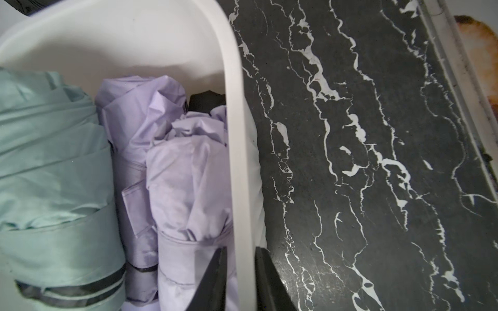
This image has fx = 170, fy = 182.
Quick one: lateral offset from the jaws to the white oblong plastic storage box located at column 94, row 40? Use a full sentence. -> Taken left-right from the claw, the white oblong plastic storage box located at column 94, row 40 is located 3.3 inches left.
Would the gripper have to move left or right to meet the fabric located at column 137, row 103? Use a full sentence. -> Relative to the gripper, the fabric located at column 137, row 103 is on the left.
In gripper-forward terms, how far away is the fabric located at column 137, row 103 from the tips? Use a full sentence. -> The forward offset of the fabric located at column 137, row 103 from the gripper's fingertips along the gripper's axis is 1.7 inches.
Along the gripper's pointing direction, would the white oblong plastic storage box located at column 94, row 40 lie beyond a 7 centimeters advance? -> No.
